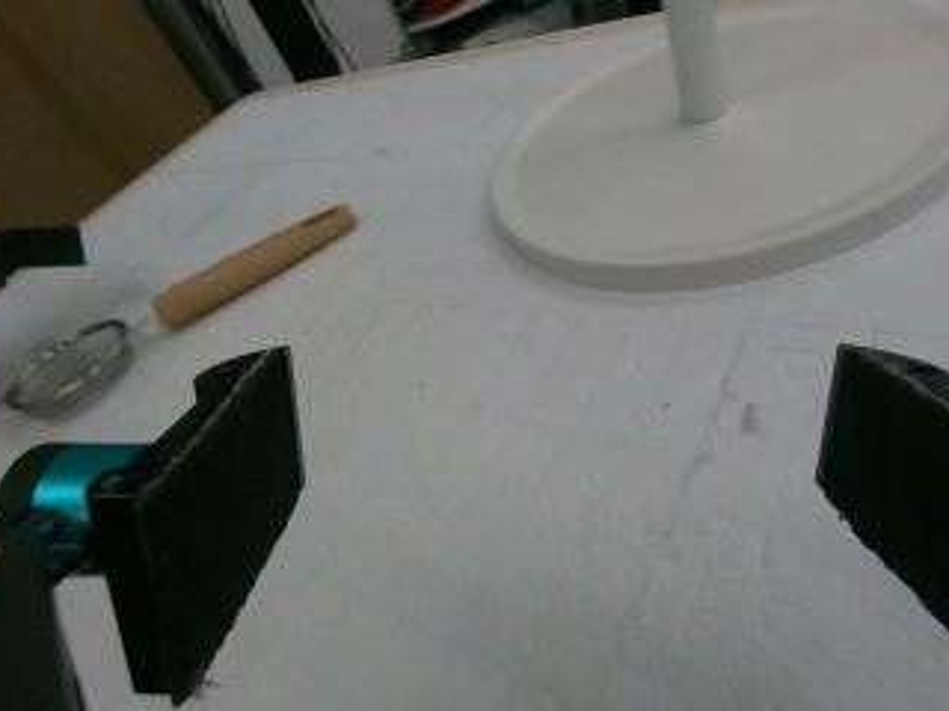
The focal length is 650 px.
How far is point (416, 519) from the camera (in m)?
0.200
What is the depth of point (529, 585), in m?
0.170
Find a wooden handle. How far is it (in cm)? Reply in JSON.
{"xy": [215, 285], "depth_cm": 34.8}
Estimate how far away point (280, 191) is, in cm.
45.6
